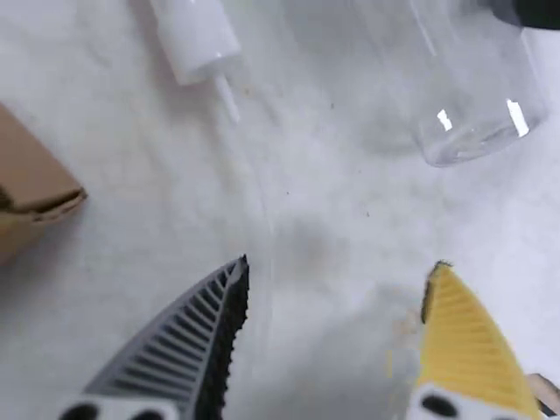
depth at point 175,327: 9.8 cm
point 220,111 to point 179,389 dist: 8.9 cm
viewer distance to point 220,111: 13.7 cm
point 234,178 distance from viewpoint: 14.2 cm
lens-to-point 214,308 distance: 10.9 cm
direct distance point 432,98–point 556,116: 5.4 cm
